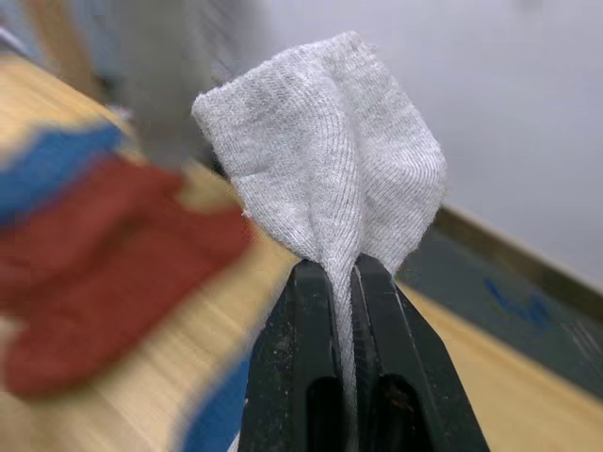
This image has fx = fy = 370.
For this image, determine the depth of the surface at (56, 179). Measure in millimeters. Approximately 323 mm.
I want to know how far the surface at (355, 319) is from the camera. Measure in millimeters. 73 mm or so.
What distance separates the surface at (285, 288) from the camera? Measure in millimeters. The depth is 79 mm.
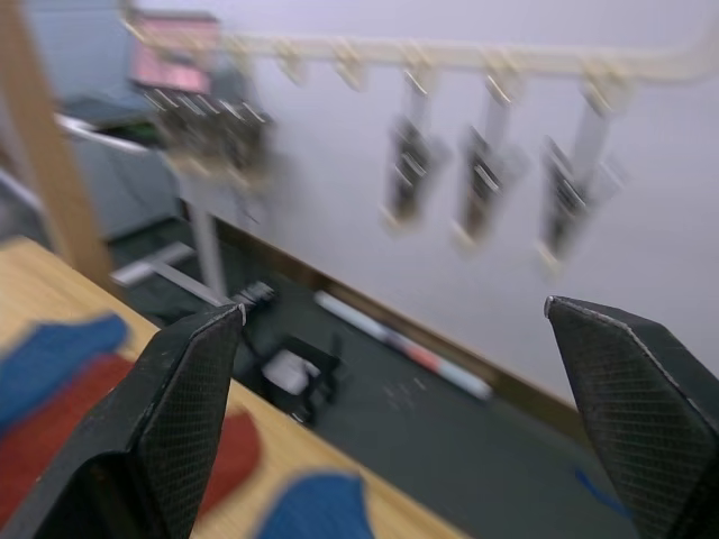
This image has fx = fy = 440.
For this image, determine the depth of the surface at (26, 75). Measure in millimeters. Approximately 432 mm.
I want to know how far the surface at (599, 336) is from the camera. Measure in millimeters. 84 mm or so.
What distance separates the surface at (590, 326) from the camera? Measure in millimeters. The depth is 88 mm.
